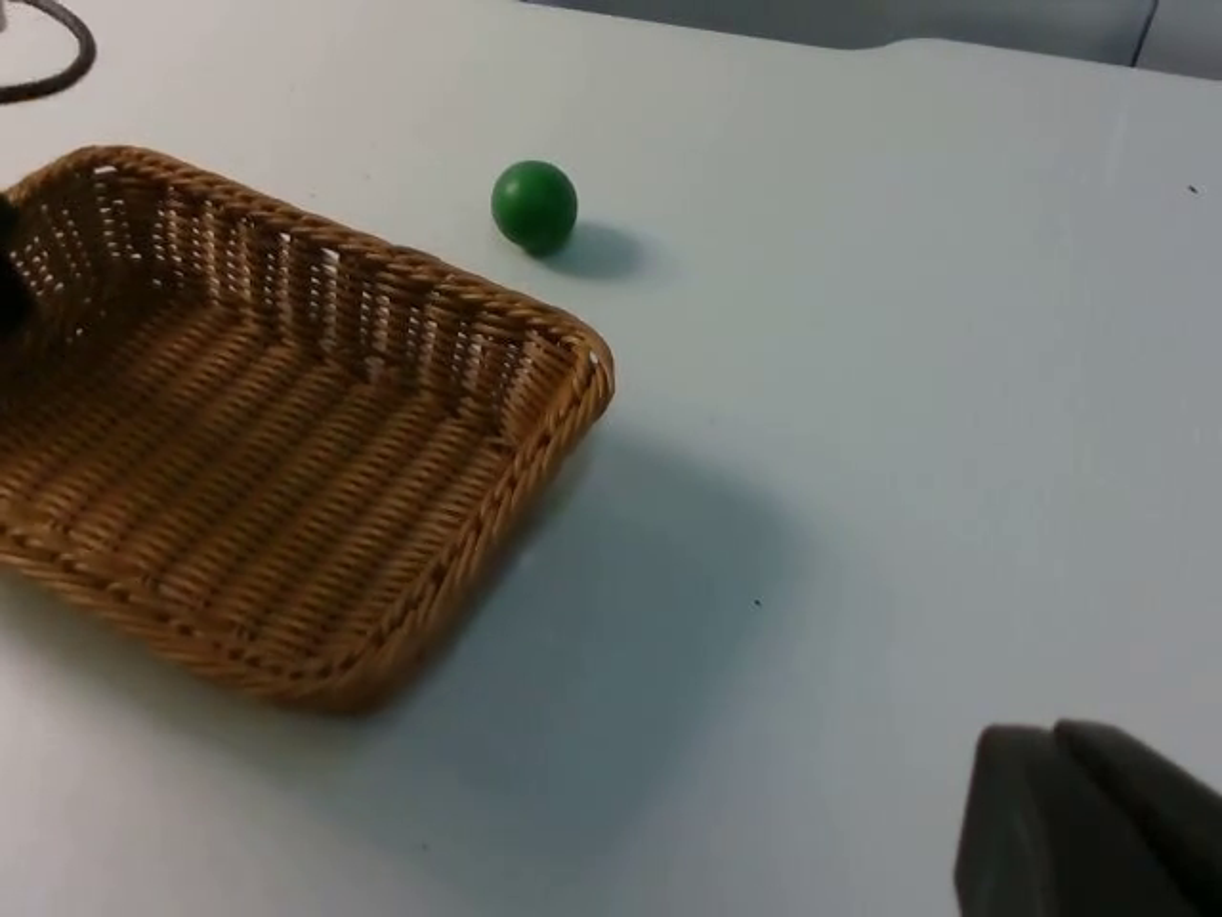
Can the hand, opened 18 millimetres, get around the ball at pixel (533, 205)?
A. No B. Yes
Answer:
A. No
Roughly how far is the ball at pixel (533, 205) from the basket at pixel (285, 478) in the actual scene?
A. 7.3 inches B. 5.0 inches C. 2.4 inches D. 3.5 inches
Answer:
A. 7.3 inches
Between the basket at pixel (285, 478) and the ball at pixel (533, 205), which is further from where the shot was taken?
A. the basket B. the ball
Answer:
B. the ball
